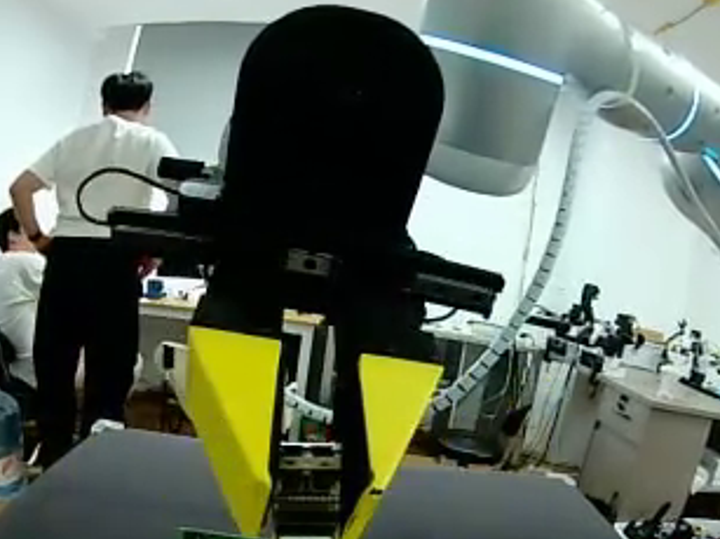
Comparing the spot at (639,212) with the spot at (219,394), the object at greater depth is the spot at (639,212).
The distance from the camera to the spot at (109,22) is 2.84 m.
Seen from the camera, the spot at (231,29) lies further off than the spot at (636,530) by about 1.47 m.
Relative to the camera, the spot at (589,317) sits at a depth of 2.20 m.
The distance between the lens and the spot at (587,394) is 2.19 m.
